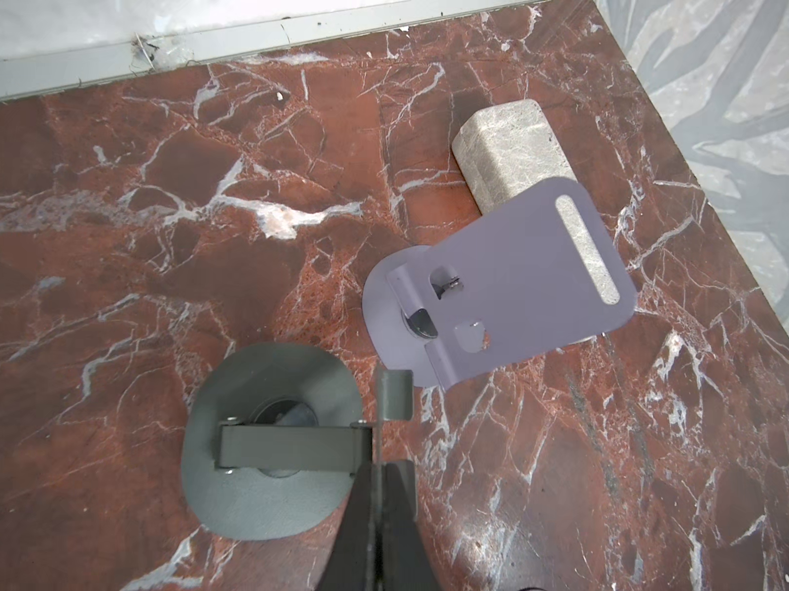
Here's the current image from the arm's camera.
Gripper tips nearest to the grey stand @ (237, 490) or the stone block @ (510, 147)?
the grey stand

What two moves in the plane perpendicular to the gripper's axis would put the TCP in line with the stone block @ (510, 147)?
8.7 cm to the right, 6.9 cm up

